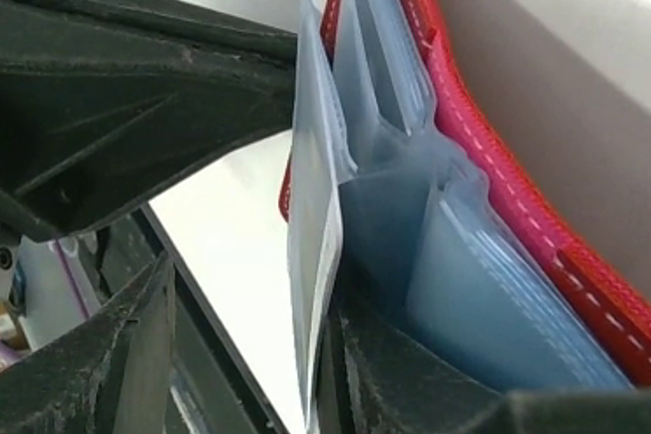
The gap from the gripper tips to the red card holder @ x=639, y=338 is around 85 millimeters.
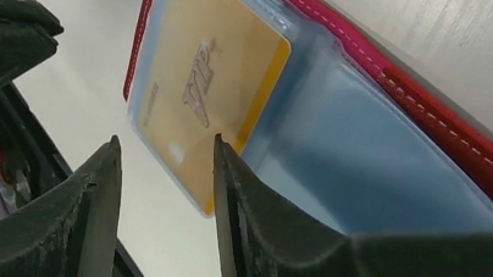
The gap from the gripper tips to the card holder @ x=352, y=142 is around 55 millimeters.
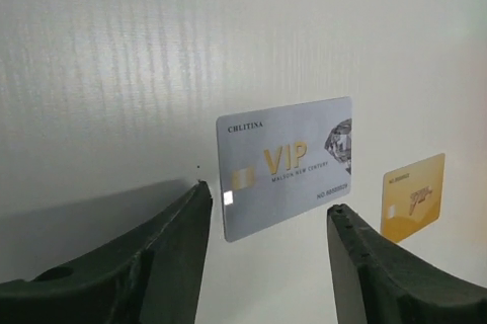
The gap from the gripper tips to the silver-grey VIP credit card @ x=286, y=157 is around 39 millimeters.
